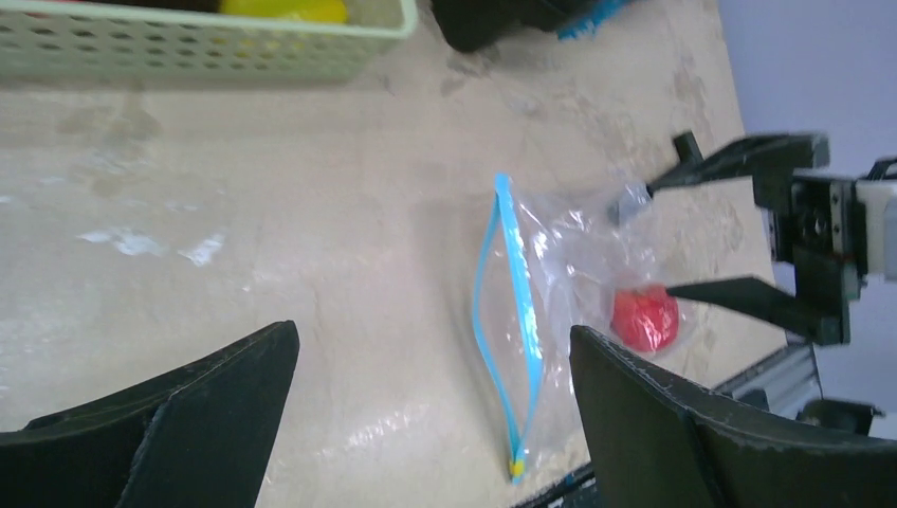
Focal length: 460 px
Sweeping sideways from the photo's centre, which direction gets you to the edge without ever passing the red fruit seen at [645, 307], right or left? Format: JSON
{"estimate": "left"}
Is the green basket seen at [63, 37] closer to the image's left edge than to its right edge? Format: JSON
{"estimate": "yes"}
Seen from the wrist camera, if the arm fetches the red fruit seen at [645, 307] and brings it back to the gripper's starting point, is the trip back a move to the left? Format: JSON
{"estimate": "yes"}
